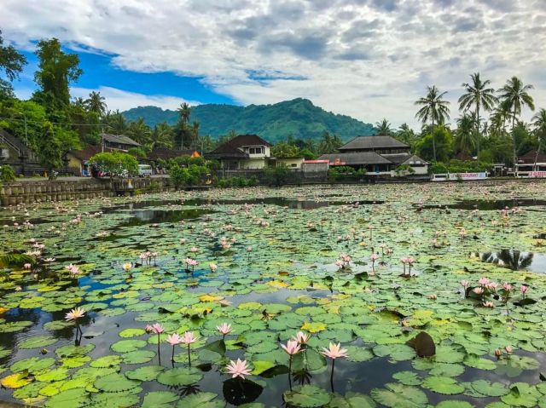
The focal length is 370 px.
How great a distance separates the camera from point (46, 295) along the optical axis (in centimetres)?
515

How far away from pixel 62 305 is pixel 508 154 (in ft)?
230

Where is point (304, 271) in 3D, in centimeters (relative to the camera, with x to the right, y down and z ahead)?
(52, 112, 611)

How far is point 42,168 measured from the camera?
34.5 meters

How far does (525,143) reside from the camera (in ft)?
203

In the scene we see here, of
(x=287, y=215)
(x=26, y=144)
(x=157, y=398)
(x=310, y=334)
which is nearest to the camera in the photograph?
(x=157, y=398)

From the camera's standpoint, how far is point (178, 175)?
37594mm

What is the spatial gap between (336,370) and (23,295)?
4.48 meters

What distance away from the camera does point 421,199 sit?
1978 cm

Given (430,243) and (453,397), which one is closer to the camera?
(453,397)

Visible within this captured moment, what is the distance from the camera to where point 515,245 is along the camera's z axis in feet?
25.1

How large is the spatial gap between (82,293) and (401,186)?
34.2 m

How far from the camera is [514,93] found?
50.3 m

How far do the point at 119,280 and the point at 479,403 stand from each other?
5.02m

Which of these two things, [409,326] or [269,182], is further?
[269,182]

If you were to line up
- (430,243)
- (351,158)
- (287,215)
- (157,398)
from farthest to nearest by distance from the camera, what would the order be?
(351,158) → (287,215) → (430,243) → (157,398)

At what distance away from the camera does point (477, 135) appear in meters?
55.8

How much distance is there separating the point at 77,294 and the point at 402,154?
56259 mm

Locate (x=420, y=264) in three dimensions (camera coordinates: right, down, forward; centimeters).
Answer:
(254, 105, 639)

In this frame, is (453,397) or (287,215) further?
(287,215)

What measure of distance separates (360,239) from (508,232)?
145 inches

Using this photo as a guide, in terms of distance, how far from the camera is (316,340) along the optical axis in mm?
3547

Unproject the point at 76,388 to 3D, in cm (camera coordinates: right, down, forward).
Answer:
(-149, 140, 280)
